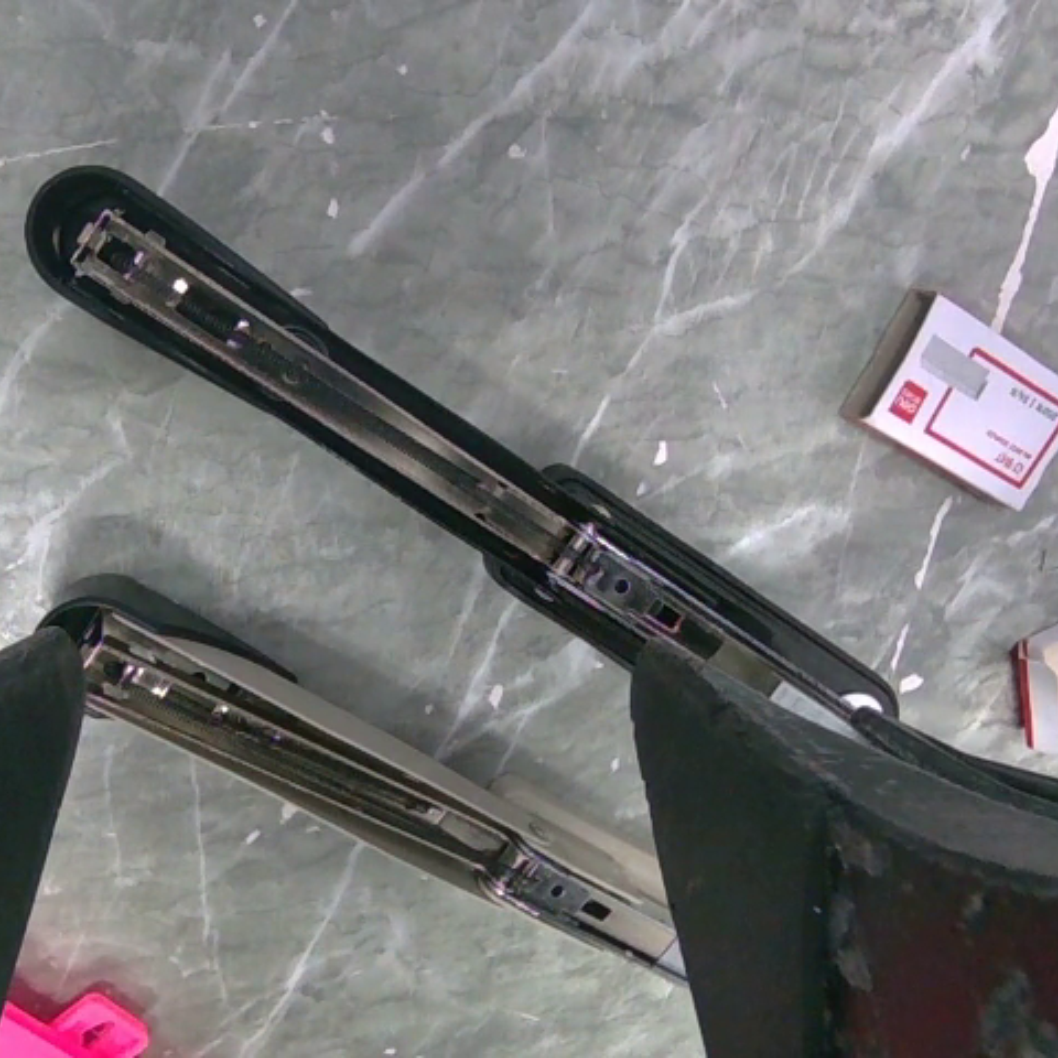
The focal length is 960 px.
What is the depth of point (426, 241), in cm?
23.0
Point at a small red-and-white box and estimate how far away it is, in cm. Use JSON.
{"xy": [955, 395], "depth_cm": 26.6}
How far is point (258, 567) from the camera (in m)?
0.246
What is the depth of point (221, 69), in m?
0.208
